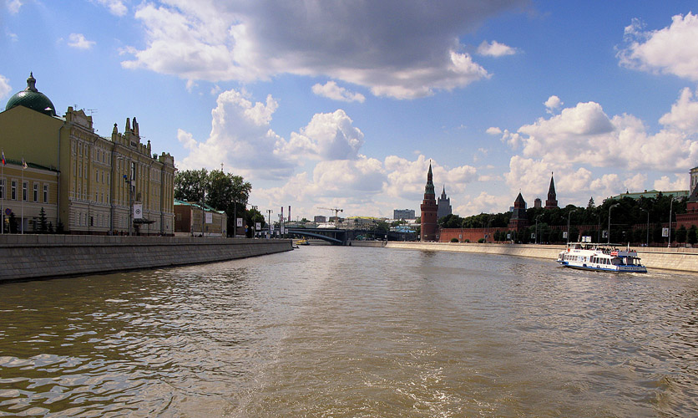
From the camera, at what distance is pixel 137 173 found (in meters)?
64.6

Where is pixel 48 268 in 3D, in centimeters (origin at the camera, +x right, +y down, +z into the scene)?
(-1621, 322, 2716)

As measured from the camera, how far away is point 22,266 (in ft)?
83.2

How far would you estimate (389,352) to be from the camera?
13680mm

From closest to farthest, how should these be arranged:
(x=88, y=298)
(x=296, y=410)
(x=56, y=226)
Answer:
(x=296, y=410) → (x=88, y=298) → (x=56, y=226)

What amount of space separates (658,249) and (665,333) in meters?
53.6

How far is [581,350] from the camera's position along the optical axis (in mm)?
15086

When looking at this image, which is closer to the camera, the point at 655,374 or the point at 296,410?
the point at 296,410

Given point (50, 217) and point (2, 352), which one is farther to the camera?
point (50, 217)

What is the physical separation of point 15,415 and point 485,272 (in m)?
46.9

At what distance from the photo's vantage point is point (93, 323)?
16.3 meters

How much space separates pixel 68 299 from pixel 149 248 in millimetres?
19959

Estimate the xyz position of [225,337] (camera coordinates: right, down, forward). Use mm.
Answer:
(-3718, 3869, 15180)

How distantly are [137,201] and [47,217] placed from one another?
17807 mm

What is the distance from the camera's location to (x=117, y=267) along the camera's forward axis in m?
33.7

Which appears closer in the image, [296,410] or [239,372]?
[296,410]

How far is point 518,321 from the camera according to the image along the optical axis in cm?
1983

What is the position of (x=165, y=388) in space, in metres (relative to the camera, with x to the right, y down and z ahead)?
(-3.71, 3.63, 10.19)

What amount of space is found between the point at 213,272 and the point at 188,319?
72.8ft

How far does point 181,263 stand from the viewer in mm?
45250

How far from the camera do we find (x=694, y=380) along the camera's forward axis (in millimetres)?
12289

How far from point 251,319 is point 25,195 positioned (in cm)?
3496

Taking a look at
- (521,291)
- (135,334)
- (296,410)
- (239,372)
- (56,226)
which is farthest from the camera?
(56,226)
